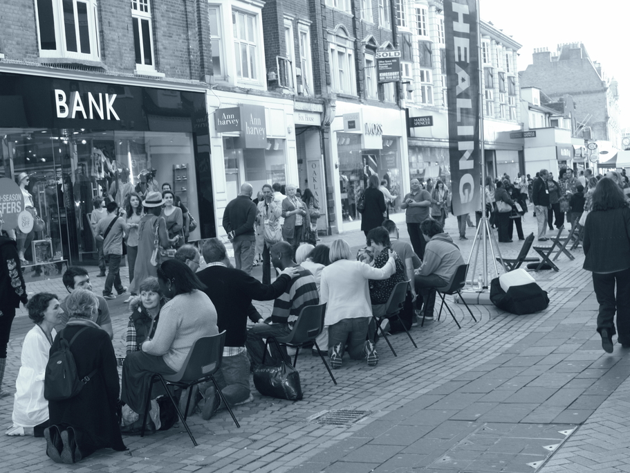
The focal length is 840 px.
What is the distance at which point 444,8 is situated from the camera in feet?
40.1

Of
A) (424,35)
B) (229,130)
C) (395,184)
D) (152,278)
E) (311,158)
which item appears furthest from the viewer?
(424,35)

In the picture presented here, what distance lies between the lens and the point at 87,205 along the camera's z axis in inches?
713

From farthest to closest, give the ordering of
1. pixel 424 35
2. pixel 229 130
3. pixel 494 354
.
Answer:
1. pixel 424 35
2. pixel 229 130
3. pixel 494 354

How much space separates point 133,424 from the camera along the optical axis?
21.6ft

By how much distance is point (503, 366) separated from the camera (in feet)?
26.9

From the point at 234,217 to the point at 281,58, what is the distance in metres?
12.2

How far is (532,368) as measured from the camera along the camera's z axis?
26.2ft

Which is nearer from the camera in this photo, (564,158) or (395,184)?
(395,184)

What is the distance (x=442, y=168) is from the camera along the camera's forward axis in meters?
40.6

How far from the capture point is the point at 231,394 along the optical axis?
7.16m

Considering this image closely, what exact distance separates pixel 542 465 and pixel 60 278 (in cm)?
1326

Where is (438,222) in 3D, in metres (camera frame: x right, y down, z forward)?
(1.64, -0.18, 11.24)

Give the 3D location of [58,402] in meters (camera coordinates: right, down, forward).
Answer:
(-1.82, 1.18, 5.94)

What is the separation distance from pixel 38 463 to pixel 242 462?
1493mm

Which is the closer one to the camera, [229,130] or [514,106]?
[229,130]

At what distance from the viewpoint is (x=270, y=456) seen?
5.82 metres

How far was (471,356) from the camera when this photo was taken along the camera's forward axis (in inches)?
349

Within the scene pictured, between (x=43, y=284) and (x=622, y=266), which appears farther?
(x=43, y=284)

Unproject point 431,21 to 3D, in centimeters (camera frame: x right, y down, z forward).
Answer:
(580, -1071, 4207)

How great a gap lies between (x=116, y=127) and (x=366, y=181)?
1430 cm

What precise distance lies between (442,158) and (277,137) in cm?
1782

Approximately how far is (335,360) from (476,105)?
5.53 m
